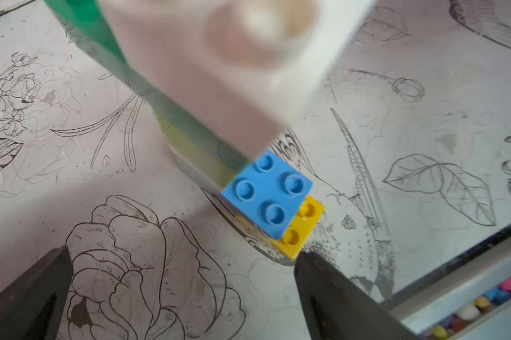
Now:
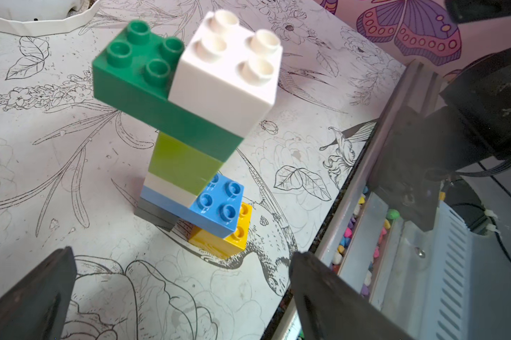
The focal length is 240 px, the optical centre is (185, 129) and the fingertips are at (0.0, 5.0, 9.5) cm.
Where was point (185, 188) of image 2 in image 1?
[205, 173]
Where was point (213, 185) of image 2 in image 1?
[263, 172]
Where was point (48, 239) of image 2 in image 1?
[99, 173]
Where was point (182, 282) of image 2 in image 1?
[217, 256]
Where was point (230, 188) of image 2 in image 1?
[288, 181]
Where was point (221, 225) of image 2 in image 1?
[260, 226]
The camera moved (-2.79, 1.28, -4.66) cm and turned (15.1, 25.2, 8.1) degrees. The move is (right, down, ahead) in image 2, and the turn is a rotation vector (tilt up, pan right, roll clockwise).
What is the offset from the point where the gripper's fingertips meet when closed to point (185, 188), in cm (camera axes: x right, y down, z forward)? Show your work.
Same point in image 1: (205, 173)
Lens distortion: small
Corrected for the turn = (205, 173) rotated by (-15.1, -25.2, -8.1) degrees = (104, 254)
Parallax in x = 104 - 185 = -81 px
Pixels from centre = 104 - 185 = -81 px
Depth = (focal length × move right - pixels from centre × move ahead) / parallax = (240 × (-2.79) - (-81) × (-4.66)) / (-81) = (-669.6 - 377.46) / (-81) = -1047.06 / (-81) = 12.9 cm
Right of the camera ≈ 0.0 cm
Down from the camera ≈ 3.0 cm
Offset = (right, down, depth) - fingertips = (0.0, 3.0, 12.9) - (0.0, 5.0, 9.5) = (0.0, -2.0, 3.4) cm
If I closed now, would that point be between the fingertips? no
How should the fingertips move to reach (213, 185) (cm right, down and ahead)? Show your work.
Same point in image 1: (263, 172)
Lens distortion: small
Corrected for the turn = (263, 172) rotated by (-15.1, -25.2, -8.1) degrees = (166, 234)
Parallax in y = 234 - 185 = 49 px
Pixels from centre = 234 - 129 = 105 px
Depth = (focal length × move down - pixels from centre × move ahead) / parallax = (240 × 1.28 - 105 × (-4.66)) / 49 = (307.2 - (-489.3)) / 49 = 796.5 / 49 = 16.3 cm
Right of the camera ≈ 1.9 cm
Down from the camera ≈ 3.6 cm
Offset = (right, down, depth) - fingertips = (1.9, 3.6, 16.3) - (0.0, 5.0, 9.5) = (1.9, -1.4, 6.8) cm
If I closed now, would that point be between the fingertips? no
